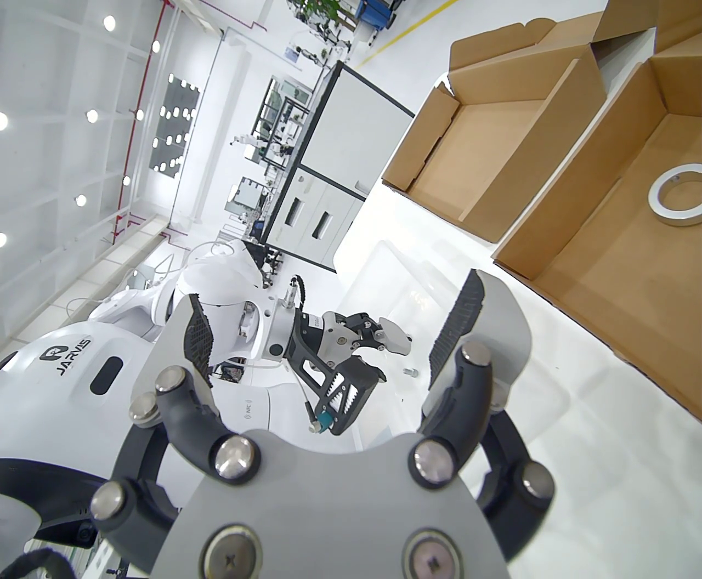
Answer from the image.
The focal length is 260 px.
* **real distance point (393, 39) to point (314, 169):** 3765 millimetres
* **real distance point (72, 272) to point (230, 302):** 6592 millimetres
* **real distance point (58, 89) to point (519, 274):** 5586 millimetres
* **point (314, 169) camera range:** 1041 millimetres
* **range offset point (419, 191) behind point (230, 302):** 282 millimetres
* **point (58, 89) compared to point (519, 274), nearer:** Point (519, 274)
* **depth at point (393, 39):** 3361 millimetres
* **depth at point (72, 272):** 4775 millimetres
